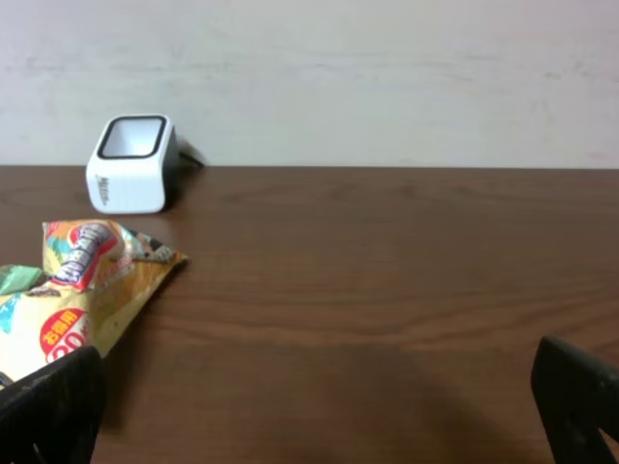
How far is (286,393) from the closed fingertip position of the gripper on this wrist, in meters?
0.203

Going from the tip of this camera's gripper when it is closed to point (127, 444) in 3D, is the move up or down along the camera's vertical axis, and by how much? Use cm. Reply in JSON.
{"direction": "down", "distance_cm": 9.5}

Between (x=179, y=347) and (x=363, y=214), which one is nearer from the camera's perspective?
(x=179, y=347)

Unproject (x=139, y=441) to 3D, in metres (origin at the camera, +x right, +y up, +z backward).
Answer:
(-0.104, -0.129, -0.256)

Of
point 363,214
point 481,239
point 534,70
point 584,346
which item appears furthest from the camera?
point 534,70

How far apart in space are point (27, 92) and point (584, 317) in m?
0.717

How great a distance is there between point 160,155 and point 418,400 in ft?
1.246

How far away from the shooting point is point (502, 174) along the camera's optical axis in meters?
0.578

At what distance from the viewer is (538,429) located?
0.256 meters

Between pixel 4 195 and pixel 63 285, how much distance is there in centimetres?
39.9

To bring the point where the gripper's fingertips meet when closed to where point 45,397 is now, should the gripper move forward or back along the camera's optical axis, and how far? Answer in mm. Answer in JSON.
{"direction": "back", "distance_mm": 21}

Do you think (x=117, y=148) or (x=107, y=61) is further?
(x=107, y=61)

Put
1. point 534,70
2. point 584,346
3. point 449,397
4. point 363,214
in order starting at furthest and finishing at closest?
point 534,70 > point 363,214 > point 584,346 > point 449,397

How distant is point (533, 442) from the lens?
249mm

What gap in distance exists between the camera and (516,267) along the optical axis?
39.5 cm

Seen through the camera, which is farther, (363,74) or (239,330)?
(363,74)

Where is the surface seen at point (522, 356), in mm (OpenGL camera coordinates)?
(157, -91, -305)

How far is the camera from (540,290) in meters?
0.367

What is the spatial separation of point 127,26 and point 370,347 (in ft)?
1.637

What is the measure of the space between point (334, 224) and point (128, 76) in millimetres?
354

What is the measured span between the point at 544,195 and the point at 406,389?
36.7 centimetres

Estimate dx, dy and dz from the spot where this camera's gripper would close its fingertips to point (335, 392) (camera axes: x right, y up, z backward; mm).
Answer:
(18, -74, -188)

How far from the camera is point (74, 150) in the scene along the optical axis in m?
0.625

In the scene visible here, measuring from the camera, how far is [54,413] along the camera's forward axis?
0.075 metres

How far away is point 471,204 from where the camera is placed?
50.6 cm

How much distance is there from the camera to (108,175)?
1.551 ft

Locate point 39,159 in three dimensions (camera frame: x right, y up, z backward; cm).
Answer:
(-41.2, 11.1, -63.6)
